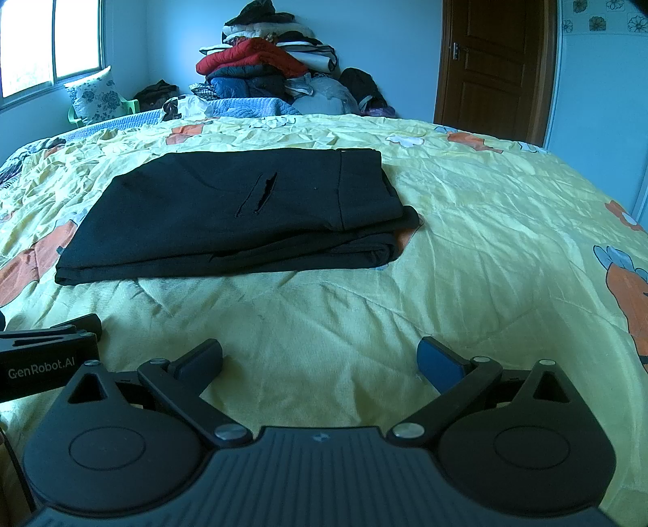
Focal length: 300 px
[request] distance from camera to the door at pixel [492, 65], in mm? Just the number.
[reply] 1684
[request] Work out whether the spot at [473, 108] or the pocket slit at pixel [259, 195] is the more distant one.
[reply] spot at [473, 108]
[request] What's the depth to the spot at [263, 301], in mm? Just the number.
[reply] 172
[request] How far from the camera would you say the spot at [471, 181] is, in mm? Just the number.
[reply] 325
